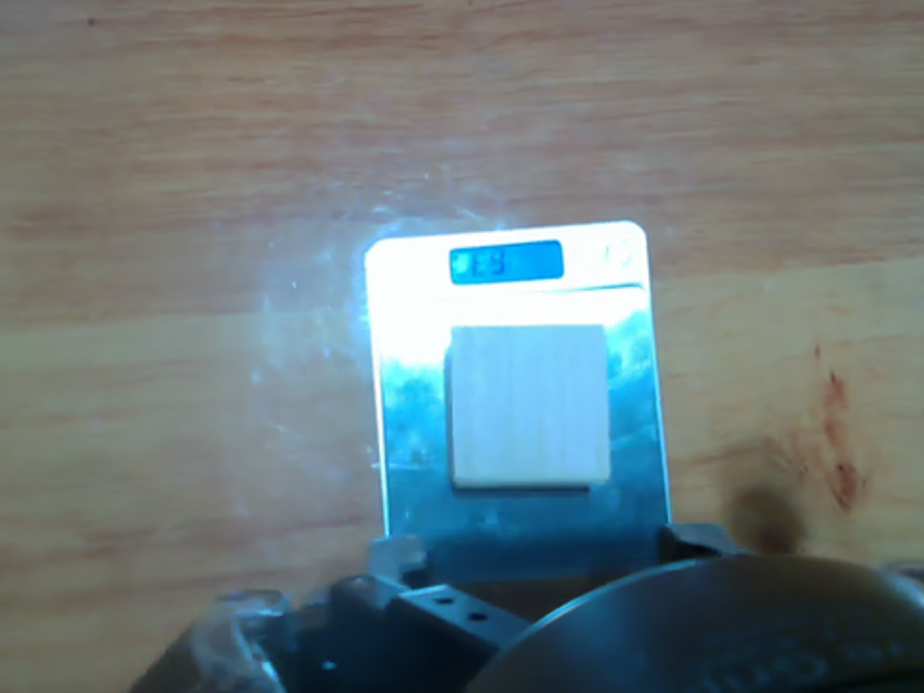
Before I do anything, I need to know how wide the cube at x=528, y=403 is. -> ~4.9 cm
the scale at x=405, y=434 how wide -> ~10.4 cm
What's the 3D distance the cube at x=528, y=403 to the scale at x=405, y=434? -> ~6.7 cm
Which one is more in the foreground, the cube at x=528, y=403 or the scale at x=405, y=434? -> the cube
